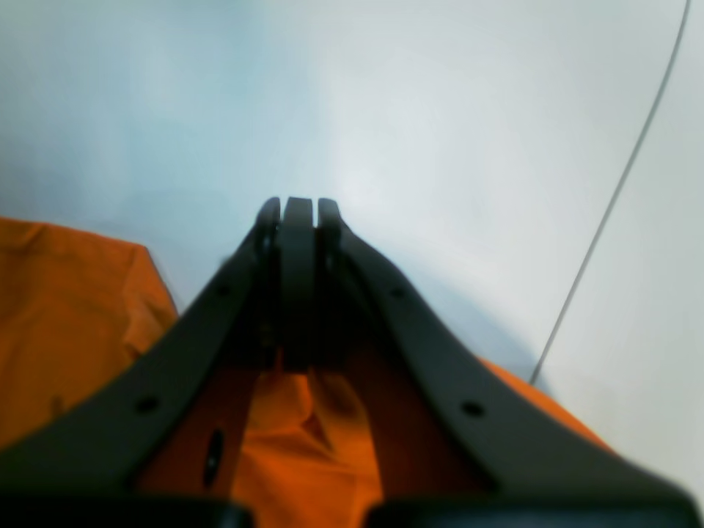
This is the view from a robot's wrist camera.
* **the point at (625,248) camera depth:** 16 centimetres
* **larger camera distance the point at (136,296) or the point at (205,312):** the point at (136,296)
* **closer: the point at (655,408) or the point at (466,367):** the point at (466,367)
